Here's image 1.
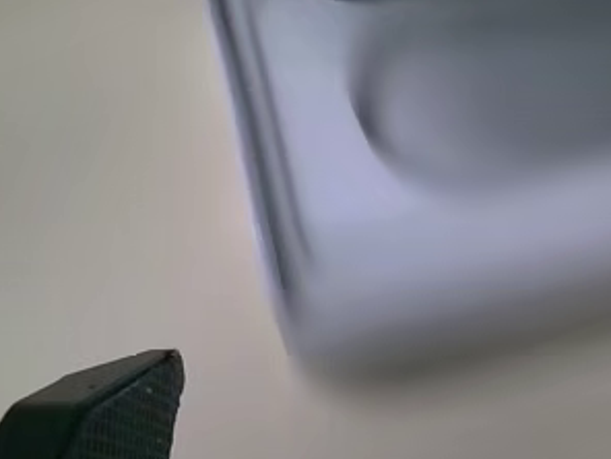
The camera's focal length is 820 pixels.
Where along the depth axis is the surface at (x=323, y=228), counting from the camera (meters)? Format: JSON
{"result_m": 0.162}
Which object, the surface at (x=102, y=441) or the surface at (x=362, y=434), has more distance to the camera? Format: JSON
{"result": "surface at (x=362, y=434)"}
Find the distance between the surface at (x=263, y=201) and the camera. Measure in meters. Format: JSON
{"result_m": 0.167}
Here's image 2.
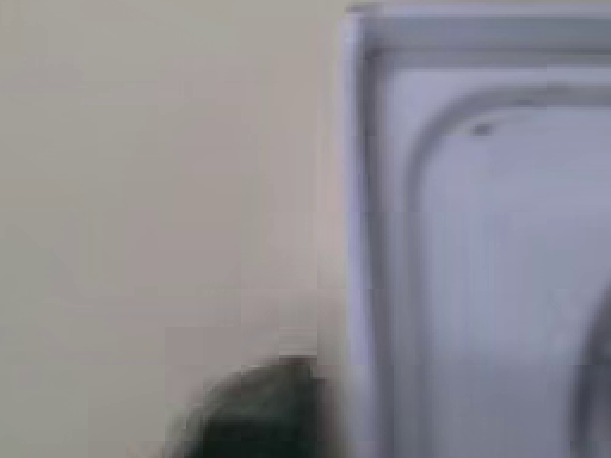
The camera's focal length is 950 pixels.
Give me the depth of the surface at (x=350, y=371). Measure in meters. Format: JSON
{"result_m": 0.100}
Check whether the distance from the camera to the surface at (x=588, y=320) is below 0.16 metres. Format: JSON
{"result": true}
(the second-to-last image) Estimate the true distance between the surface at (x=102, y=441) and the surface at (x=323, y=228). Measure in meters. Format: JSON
{"result_m": 0.090}
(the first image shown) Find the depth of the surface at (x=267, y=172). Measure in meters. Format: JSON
{"result_m": 0.170}
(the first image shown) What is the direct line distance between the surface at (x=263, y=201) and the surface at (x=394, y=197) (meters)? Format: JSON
{"result_m": 0.027}
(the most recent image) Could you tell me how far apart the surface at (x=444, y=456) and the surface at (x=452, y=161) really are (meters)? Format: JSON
{"result_m": 0.036}
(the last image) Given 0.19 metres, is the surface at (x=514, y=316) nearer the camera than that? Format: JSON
{"result": true}
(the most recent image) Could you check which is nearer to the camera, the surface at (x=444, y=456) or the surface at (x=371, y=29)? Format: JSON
{"result": "surface at (x=444, y=456)"}
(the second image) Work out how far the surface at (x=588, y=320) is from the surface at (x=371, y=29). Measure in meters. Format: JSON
{"result_m": 0.045}
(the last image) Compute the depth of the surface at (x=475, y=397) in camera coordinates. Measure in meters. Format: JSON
{"result_m": 0.101}
